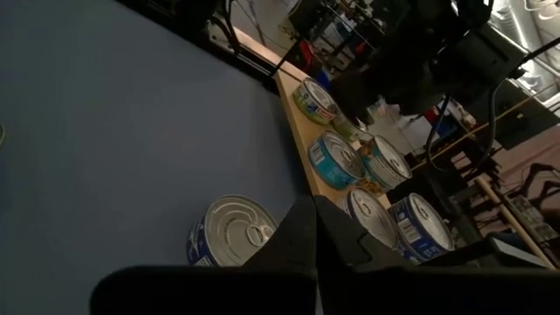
[request] The blue-labelled tin at [335, 160] — depth? [centimetres]
[reply] 36.9
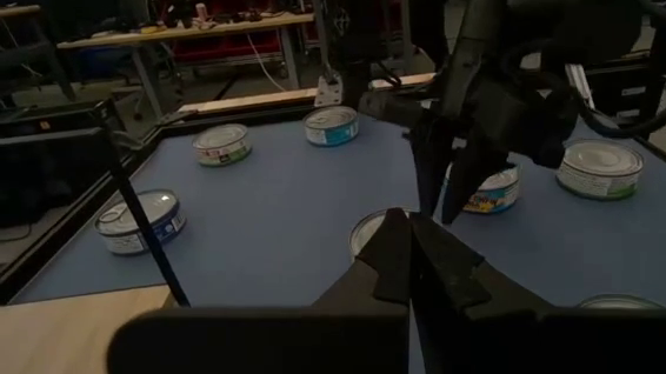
[request] The tin at [331, 122] — depth? [centimetres]
[reply] 59.2
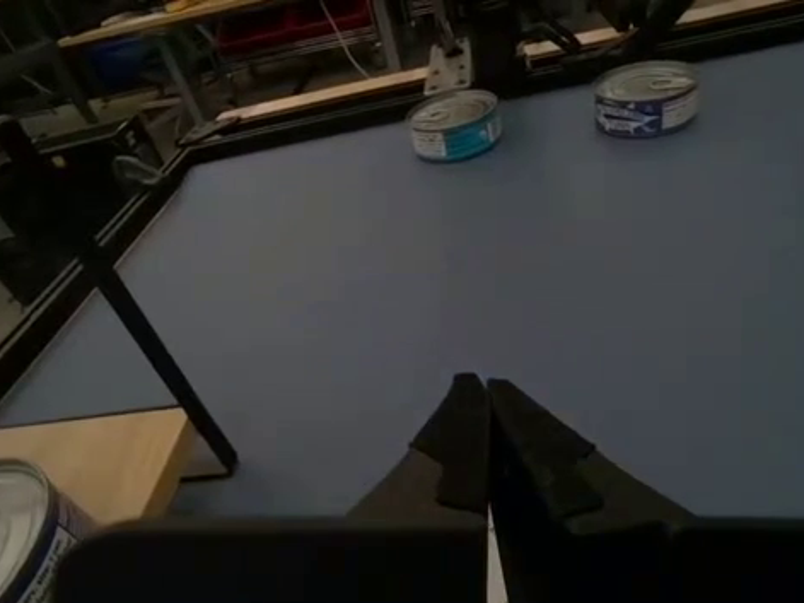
[request] The blue-sided tin at [647, 93] — depth? [centimetres]
[reply] 44.1
